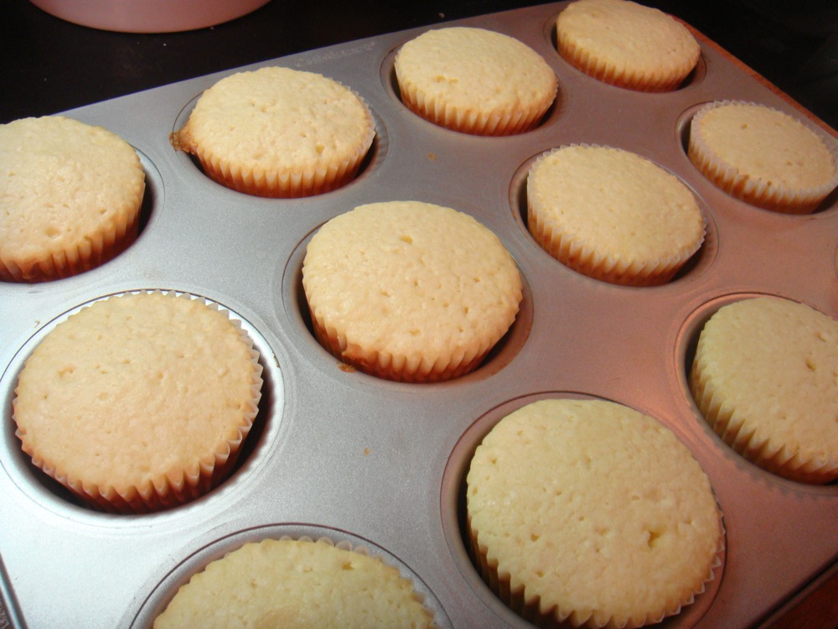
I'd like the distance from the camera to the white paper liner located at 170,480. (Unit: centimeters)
It's about 21.8 centimeters away.
